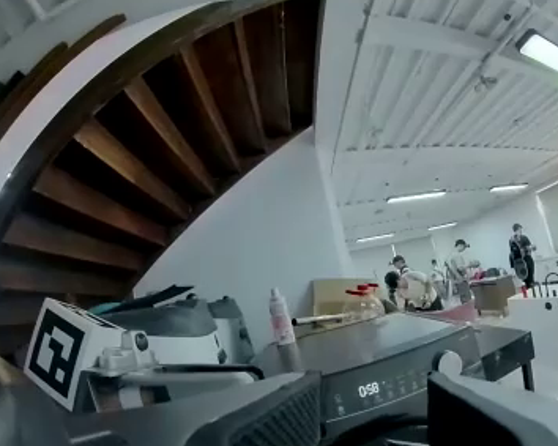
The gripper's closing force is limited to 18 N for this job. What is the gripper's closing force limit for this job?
18 N
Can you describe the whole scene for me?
A dark wooden staircase curves overhead on the left, above a white box with a black-and-white square marker and some grey equipment. In front is a dark appliance with a knob and lit digits, with a bottle and red-topped containers behind it. On the right, several people are in a white room with long ceiling lights.
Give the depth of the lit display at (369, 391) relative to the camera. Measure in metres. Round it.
0.4
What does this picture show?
It shows a cluttered work area beneath a curved wooden staircase, with an appliance with a digital display in front and several people in a bright white room behind.
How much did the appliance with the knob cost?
Can't tell from the photo.
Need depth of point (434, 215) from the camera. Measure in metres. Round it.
4.3
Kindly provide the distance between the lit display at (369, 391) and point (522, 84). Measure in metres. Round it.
3.1
